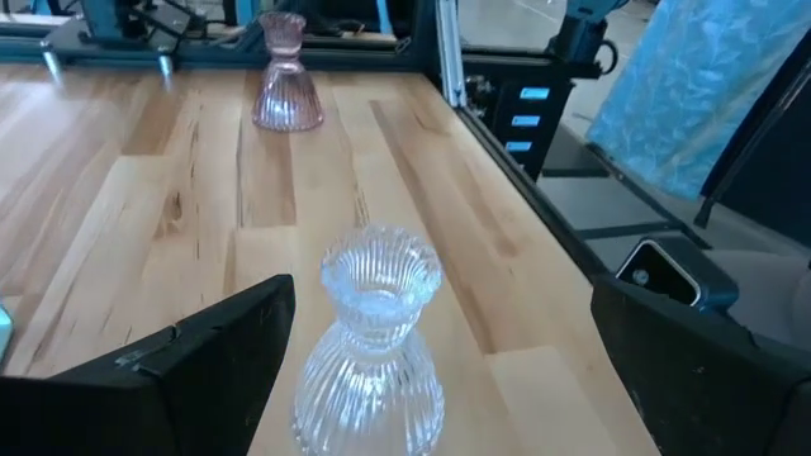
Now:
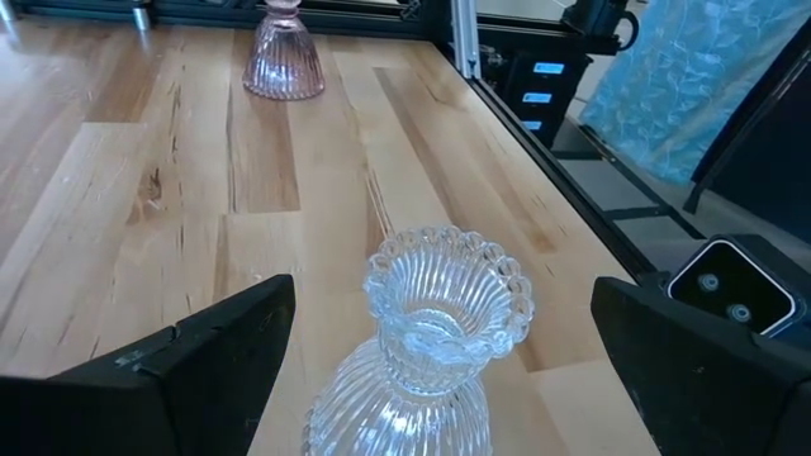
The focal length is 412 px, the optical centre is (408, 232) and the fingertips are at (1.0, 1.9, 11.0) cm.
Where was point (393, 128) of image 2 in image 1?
[382, 154]
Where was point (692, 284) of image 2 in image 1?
[630, 279]
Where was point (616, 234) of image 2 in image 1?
[576, 242]
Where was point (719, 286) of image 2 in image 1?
[648, 280]
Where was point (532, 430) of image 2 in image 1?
[482, 401]
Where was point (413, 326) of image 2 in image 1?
[362, 298]
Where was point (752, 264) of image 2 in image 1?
[670, 261]
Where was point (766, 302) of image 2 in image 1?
[681, 291]
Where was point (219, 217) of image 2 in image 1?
[229, 231]
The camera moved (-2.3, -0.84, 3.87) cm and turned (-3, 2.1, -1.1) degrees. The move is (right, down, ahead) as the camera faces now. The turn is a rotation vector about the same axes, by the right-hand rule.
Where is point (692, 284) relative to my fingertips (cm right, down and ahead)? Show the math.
In image 1: (630, 279)
Lens distortion: small
With the camera's turn undone = (630, 279) rotated by (3, -2.1, 1.1) degrees = (609, 261)
Disparity in x = 609 - 692 = -83 px
Pixels from centre = 609 - 408 = 201 px
Depth = (focal length * move right - pixels from centre * move ahead) / disparity = (412 * (-2.3) - 201 * 3.87) / (-83) = (-947.6 - 777.87) / (-83) = -1725.47 / (-83) = 20.8 cm
Right of the camera ≈ 14.5 cm
Down from the camera ≈ 2.6 cm
From the fingertips = (right, down, depth) - fingertips = (14.5, 2.6, 20.8) - (1.0, 1.9, 11.0) = (13.5, 0.7, 9.8) cm
Would the fingertips close on that exact spot? no
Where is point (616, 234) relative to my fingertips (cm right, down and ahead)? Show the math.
In image 1: (576, 242)
Lens distortion: small
With the camera's turn undone = (576, 242) rotated by (3, -2.1, 1.1) degrees = (559, 223)
Disparity in x = 559 - 616 = -57 px
Pixels from centre = 559 - 408 = 151 px
Depth = (focal length * move right - pixels from centre * move ahead) / disparity = (412 * (-2.3) - 151 * 3.87) / (-57) = (-947.6 - 584.37) / (-57) = -1531.97 / (-57) = 26.9 cm
Right of the camera = (x - centre x) * depth / focal length = (616 - 408) * 26.9 / 412 = 13.6 cm
Down from the camera = (y - centre y) * depth / focal length = (234 - 232) * 26.9 / 412 = 0.1 cm
From the fingertips = (right, down, depth) - fingertips = (13.6, 0.1, 26.9) - (1.0, 1.9, 11.0) = (12.6, -1.8, 15.9) cm
Would the fingertips close on that exact spot? no
